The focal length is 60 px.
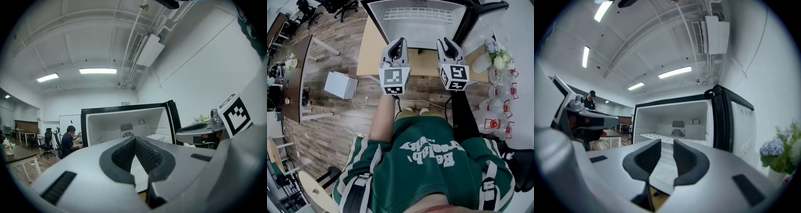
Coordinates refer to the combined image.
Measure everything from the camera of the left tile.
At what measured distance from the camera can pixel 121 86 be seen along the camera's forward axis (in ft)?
10.869

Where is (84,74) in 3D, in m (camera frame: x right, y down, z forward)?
(-2.159, -1.330, 2.164)

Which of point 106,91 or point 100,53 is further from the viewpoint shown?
point 106,91

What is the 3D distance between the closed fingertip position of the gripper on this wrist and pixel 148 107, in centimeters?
20.1

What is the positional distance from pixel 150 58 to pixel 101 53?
5.446 feet

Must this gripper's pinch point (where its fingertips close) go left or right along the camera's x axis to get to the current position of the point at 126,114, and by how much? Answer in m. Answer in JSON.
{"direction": "left", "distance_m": 0.044}

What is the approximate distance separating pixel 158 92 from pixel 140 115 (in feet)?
6.271

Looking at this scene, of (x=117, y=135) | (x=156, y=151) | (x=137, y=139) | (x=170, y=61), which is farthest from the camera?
(x=170, y=61)

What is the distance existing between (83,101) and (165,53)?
12.533 feet

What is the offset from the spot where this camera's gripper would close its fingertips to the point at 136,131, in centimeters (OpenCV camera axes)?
(1.0, 14.1, 33.6)

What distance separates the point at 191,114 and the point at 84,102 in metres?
3.929

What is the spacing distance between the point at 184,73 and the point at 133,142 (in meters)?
1.779

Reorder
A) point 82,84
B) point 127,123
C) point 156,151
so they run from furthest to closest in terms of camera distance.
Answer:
point 82,84
point 127,123
point 156,151

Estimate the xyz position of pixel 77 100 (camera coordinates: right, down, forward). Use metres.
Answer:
(-2.738, -0.267, 2.460)

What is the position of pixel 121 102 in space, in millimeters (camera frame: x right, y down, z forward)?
(-642, -132, 3180)

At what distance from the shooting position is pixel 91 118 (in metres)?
0.225

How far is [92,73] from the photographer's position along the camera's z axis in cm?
169.0

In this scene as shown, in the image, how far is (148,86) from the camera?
2.468m

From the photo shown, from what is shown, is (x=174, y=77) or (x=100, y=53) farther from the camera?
(x=100, y=53)

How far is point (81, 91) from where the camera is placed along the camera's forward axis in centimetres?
261.8

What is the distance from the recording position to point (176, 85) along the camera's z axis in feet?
4.580

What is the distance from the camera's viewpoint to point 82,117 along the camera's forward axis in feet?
0.662

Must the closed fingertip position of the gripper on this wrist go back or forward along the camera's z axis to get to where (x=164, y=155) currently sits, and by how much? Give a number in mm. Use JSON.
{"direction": "back", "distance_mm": 57}

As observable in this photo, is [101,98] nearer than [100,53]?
No

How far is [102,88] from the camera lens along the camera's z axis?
2.948 metres

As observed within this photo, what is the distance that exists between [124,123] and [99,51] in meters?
2.490

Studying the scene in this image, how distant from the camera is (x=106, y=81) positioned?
2831 mm
